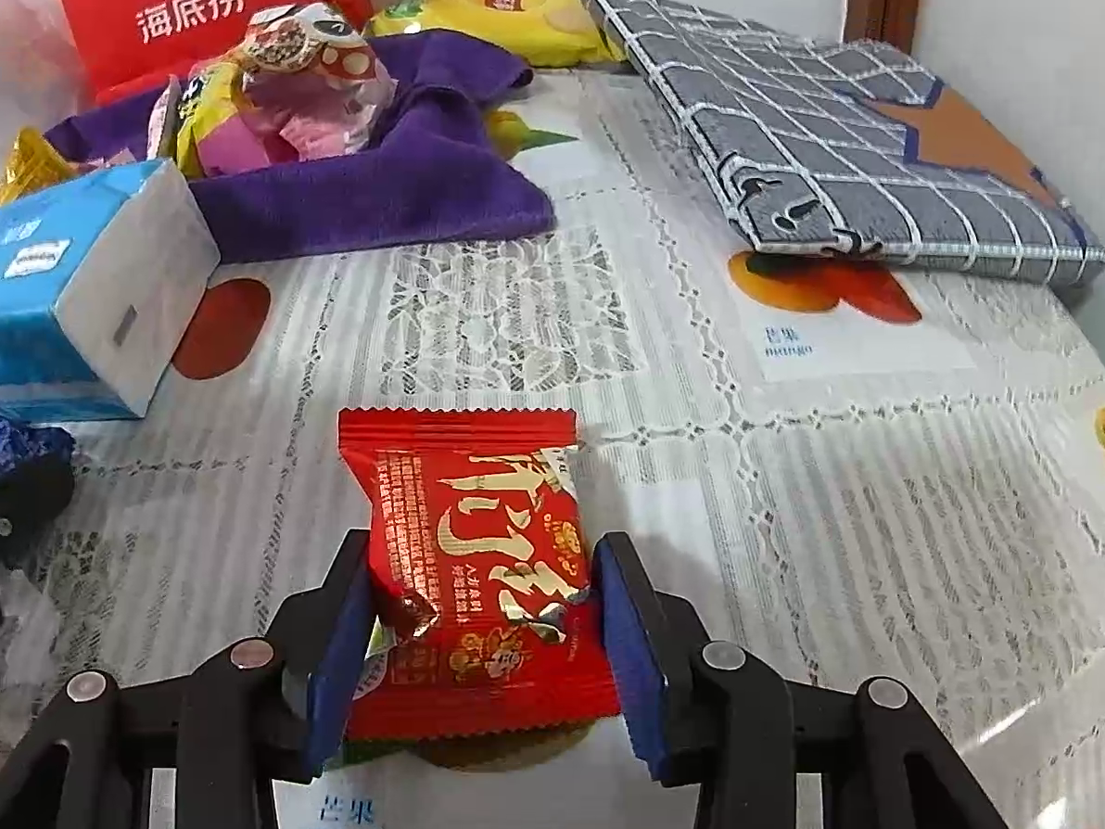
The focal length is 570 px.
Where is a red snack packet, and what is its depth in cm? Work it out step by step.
Position in the image: (476, 568)
Edges: (372, 576), (592, 570)
Span in the image = √((592 - 372)² + (576 - 570)²) = 220 px
Actual span ≈ 4.1 cm
Depth = focal length × actual span / span in the image = 570 × 4.1 / 220 = 10.6 cm
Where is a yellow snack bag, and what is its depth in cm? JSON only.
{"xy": [495, 17], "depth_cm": 33.4}
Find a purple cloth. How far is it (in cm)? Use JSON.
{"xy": [374, 188], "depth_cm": 19.6}
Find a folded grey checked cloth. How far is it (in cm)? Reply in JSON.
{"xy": [847, 142], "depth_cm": 22.1}
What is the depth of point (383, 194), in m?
0.20
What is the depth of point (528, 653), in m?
0.10
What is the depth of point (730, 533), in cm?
12.6
